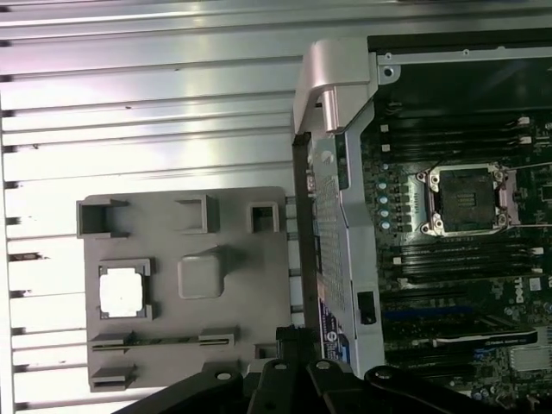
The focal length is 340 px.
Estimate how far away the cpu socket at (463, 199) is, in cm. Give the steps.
Actual size: about 9.1 cm
Opposite edges: (425, 202), (513, 197)
Size in the image = sqrt((513 - 425)^2 + (202 - 197)^2) = 88 px
Depth = focal length * actual size / size in the image = 340 * 9.1 / 88 = 35.2 cm
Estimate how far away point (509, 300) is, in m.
0.360
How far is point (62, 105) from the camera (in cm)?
37.5
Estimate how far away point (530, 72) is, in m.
0.254
